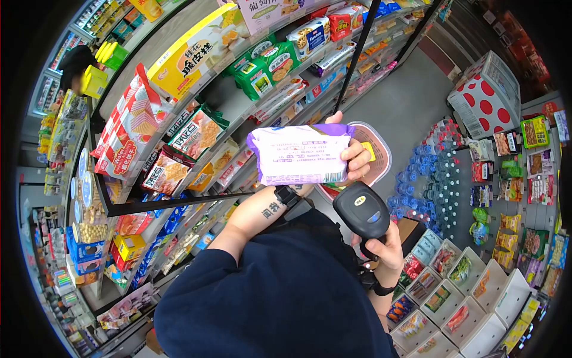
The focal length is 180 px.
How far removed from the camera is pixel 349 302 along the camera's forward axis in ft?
0.764

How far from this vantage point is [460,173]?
1.162 m

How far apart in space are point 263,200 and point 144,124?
1.081 ft

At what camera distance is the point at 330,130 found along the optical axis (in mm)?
289

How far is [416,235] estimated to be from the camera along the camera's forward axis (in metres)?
1.100

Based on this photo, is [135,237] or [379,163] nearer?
[135,237]

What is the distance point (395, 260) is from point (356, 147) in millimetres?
217

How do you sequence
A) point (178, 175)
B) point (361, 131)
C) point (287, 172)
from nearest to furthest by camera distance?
point (287, 172), point (178, 175), point (361, 131)

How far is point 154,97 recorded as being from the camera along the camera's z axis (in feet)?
0.836

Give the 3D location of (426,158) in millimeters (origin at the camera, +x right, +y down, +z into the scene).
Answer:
(1126, -252, 1271)

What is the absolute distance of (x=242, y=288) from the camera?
201 millimetres

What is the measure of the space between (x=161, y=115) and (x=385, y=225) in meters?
0.488

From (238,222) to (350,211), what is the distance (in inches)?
10.03

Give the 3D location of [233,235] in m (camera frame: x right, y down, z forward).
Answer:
(-0.133, 0.102, 0.366)

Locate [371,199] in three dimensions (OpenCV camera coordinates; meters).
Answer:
(0.116, 0.019, 0.265)

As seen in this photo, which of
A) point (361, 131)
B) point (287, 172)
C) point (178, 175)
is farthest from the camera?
point (361, 131)

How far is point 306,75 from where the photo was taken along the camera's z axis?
64.8 cm

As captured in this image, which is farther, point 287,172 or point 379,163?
point 379,163

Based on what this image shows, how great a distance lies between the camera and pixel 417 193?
1.534 metres

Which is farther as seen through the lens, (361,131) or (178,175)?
(361,131)

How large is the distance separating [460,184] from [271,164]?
1.781m

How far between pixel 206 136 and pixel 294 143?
0.294 meters

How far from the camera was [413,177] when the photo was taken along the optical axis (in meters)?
1.322
